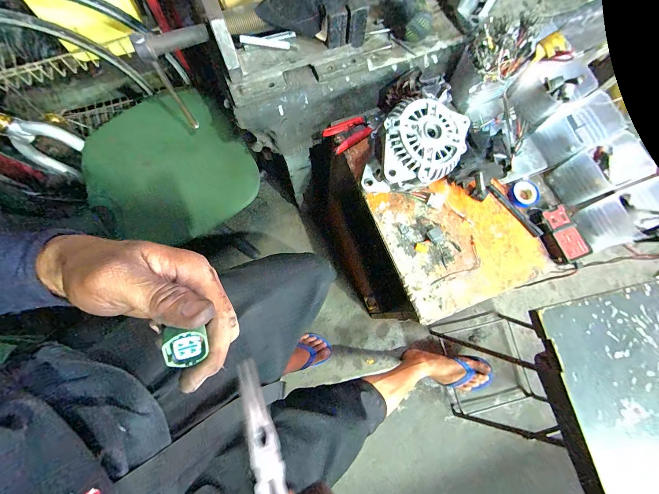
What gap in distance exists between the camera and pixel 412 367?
838 mm

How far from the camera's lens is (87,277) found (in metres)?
0.169

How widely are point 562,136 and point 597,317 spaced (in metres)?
0.341

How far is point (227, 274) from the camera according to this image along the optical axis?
46.6 cm

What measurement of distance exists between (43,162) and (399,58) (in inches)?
37.75

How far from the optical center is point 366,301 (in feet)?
2.860

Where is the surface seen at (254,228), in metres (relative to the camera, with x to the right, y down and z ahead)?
(-0.275, -0.069, 1.068)

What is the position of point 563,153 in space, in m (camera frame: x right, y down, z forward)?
(0.452, -0.181, 0.560)

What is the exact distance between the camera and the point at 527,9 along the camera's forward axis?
0.608 metres

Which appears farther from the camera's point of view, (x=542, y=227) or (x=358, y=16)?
(x=542, y=227)

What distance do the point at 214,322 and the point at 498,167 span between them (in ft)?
1.721

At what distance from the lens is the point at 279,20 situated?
1.616 feet

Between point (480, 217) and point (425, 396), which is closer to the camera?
point (480, 217)

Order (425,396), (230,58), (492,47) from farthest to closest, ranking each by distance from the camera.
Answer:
(425,396)
(492,47)
(230,58)

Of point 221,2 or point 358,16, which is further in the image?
point 221,2

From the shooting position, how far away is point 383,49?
0.562 meters

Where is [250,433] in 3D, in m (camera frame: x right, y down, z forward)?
(-0.043, 0.102, 0.159)

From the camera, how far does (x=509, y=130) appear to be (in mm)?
581

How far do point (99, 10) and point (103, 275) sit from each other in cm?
82.8

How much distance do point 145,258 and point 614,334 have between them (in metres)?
0.703

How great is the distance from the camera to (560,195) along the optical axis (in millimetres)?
589

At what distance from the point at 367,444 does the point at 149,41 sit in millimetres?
1171

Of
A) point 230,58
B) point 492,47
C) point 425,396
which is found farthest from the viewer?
point 425,396
